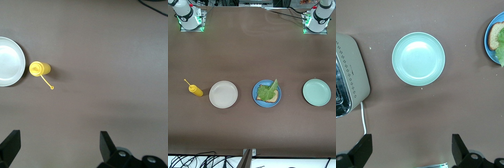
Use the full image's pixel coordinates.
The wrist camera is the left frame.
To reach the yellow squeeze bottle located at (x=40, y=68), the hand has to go left.
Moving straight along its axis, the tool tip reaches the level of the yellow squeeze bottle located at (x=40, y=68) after 27 centimeters.
